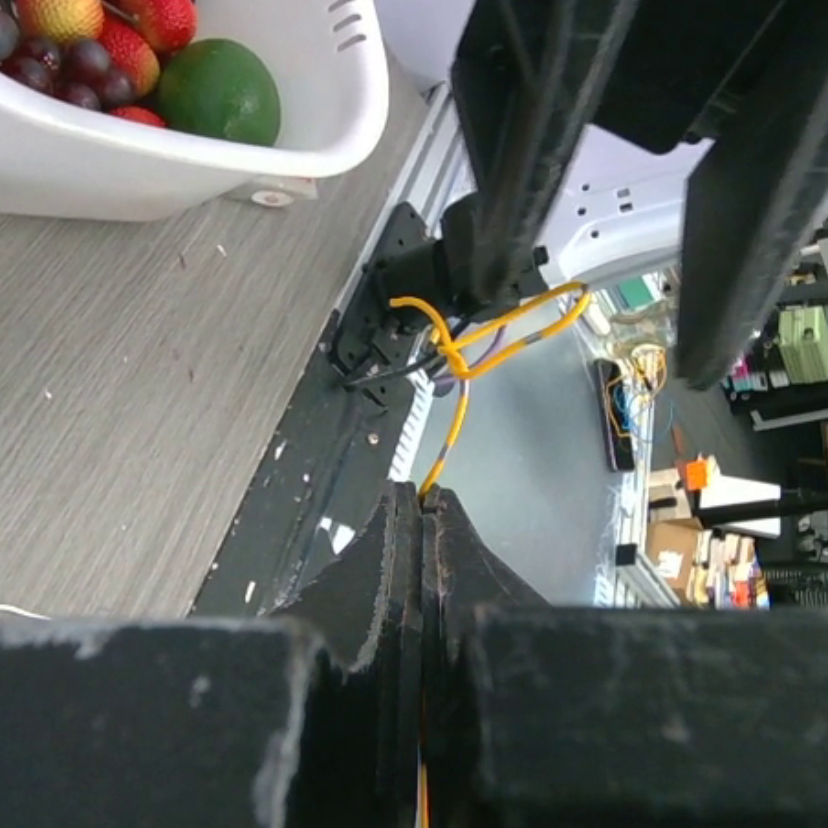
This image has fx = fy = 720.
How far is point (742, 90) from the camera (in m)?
0.166
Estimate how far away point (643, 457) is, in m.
1.013
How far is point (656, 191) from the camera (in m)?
0.489
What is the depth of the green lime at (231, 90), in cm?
36.3
